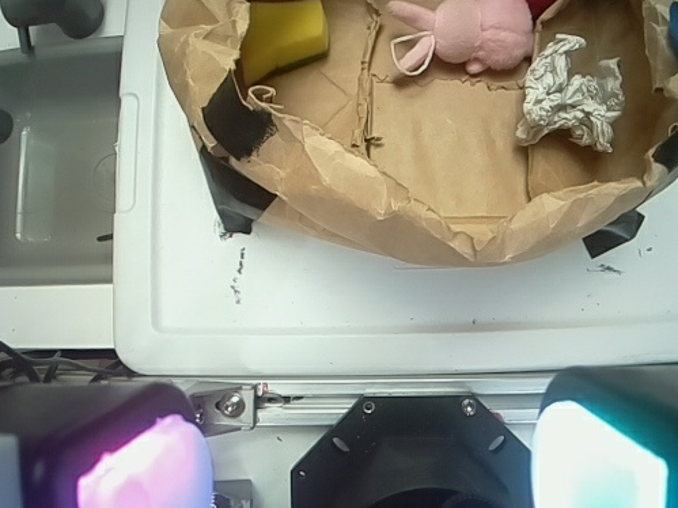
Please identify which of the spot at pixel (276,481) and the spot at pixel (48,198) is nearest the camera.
spot at pixel (276,481)
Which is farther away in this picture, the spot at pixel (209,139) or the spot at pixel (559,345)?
spot at pixel (559,345)
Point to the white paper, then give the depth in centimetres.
(569,93), 24 centimeters
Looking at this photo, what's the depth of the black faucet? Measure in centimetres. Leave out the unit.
30
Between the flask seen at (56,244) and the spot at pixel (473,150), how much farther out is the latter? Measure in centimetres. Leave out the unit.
Flask not found
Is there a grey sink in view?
Yep
